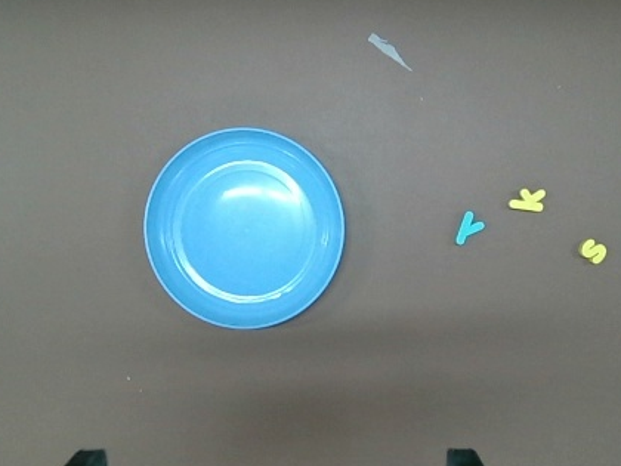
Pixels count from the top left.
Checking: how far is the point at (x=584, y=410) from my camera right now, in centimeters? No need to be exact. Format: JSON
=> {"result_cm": 58}
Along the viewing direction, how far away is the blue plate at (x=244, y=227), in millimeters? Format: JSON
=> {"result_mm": 581}
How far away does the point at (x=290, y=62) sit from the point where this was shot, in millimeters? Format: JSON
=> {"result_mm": 583}
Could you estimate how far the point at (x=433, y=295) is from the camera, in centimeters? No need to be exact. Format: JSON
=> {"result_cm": 58}
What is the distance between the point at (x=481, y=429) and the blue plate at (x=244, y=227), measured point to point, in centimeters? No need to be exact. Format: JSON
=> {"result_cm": 32}
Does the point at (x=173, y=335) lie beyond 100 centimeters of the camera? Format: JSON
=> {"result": false}
